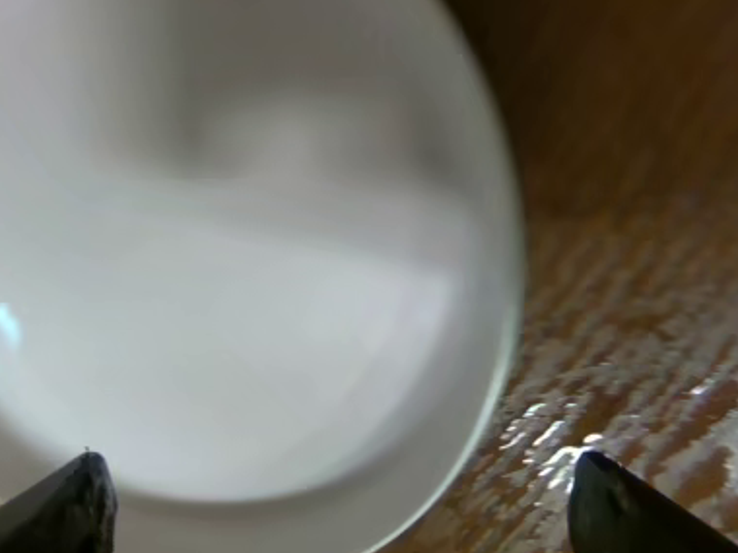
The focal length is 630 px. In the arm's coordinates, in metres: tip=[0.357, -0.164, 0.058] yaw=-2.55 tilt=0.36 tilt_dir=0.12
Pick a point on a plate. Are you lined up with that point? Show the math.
Plate: at (154, 249)
Where the gripper would land: (417, 355)
Gap right in the picture: about -0.075 m
Gap up in the picture: about 0.020 m
Picture right, in the arm's axes = (cos(yaw), sin(yaw)) = (cos(-2.55), sin(-2.55)) = (-0.830, -0.558)
Picture up, in the arm's axes = (-sin(yaw), cos(yaw)) = (0.558, -0.830)
Move = gap right * picture right + gap up * picture up = -0.075 * (-0.830, -0.558) + 0.020 * (0.558, -0.830) = (0.073, 0.025) m
Target = tip + move = (0.357, -0.164) + (0.073, 0.025) = (0.430, -0.139) m
Distance to move = sqrt(0.073^2 + 0.025^2) = 0.077 m
Lined up (within 0.02 m)? 0.077 >= 0.02, so no
